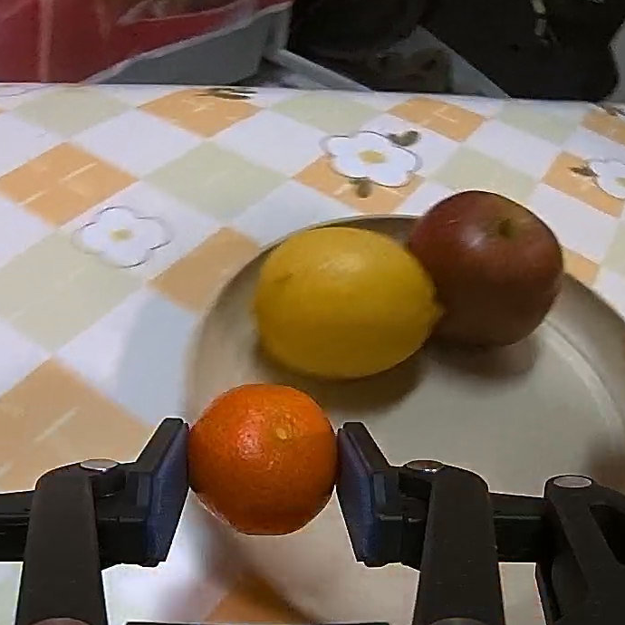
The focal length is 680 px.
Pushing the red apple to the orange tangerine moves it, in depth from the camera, closer
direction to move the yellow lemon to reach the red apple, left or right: right
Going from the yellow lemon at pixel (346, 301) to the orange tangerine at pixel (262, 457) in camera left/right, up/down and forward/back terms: 0.029 meters left, 0.029 meters down and 0.092 meters back.
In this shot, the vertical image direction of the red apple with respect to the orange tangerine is up.
